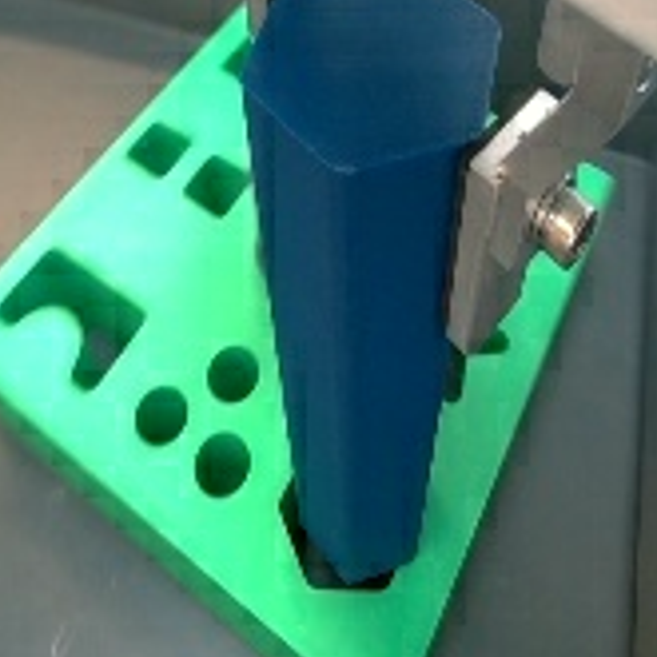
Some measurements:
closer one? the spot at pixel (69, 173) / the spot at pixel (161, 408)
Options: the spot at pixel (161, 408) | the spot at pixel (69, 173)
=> the spot at pixel (161, 408)
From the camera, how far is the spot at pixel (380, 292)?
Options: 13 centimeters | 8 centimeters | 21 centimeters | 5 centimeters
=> 13 centimeters
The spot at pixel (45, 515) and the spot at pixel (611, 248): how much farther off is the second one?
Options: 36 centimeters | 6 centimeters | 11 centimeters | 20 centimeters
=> 6 centimeters
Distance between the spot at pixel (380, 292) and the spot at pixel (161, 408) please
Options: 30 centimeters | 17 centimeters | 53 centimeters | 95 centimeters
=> 17 centimeters
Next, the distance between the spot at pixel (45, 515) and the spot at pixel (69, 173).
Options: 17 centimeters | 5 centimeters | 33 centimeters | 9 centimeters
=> 17 centimeters
